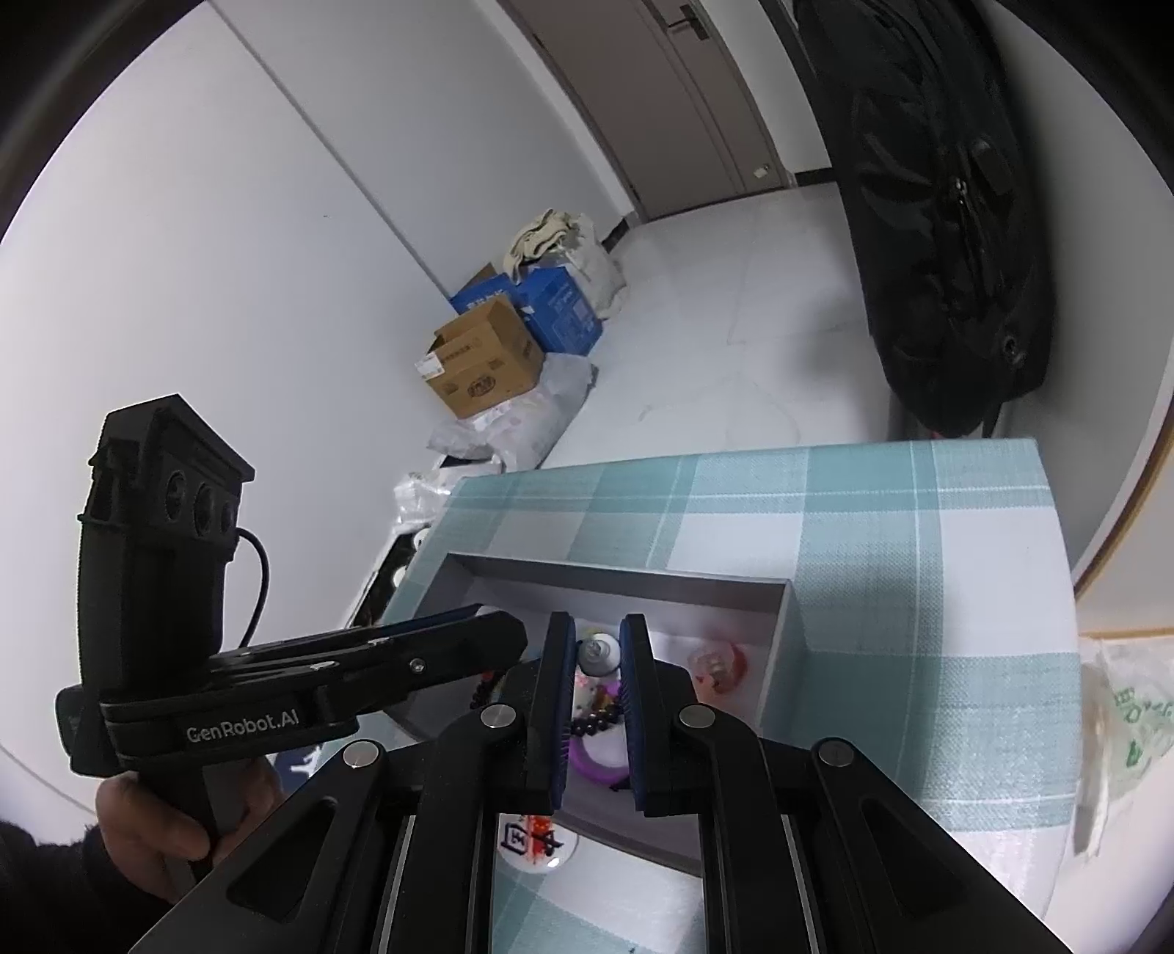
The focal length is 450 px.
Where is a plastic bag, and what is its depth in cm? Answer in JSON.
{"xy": [519, 428], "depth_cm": 107.0}
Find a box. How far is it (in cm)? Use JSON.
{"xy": [483, 359], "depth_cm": 106.2}
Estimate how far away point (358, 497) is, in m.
1.040
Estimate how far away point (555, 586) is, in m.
0.218
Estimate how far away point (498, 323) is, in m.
1.035
